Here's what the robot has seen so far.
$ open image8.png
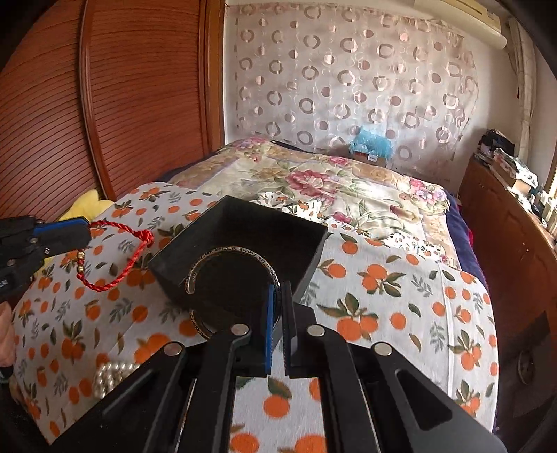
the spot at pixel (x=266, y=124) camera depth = 192.1 cm
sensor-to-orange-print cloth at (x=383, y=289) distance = 22.2 cm
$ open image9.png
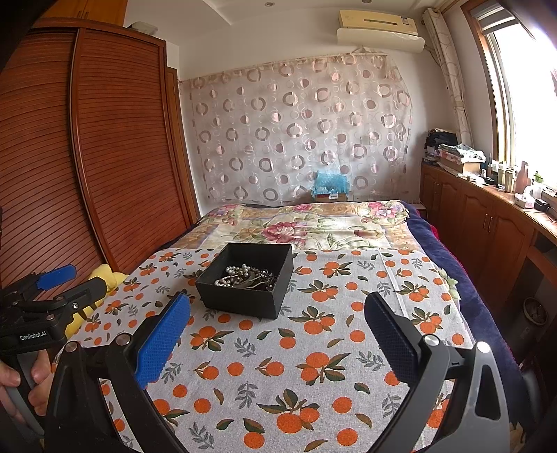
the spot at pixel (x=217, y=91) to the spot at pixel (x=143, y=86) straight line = 115.9 cm
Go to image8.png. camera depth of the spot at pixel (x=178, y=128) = 95.6 cm
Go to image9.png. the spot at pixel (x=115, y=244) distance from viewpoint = 81.8 cm
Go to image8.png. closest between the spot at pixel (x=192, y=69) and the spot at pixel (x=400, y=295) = The spot at pixel (x=400, y=295)
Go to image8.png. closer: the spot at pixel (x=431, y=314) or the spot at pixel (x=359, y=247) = The spot at pixel (x=431, y=314)
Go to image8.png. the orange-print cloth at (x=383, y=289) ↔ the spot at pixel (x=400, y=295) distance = 2.3 cm
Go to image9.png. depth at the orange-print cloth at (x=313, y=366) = 22.3 cm
